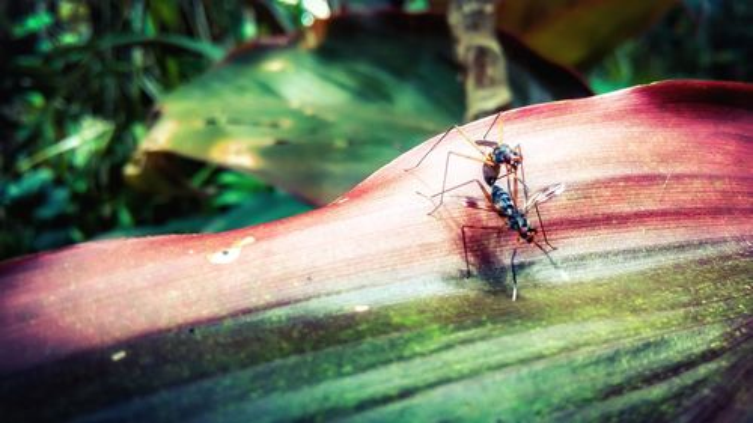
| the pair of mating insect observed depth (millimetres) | 144 |
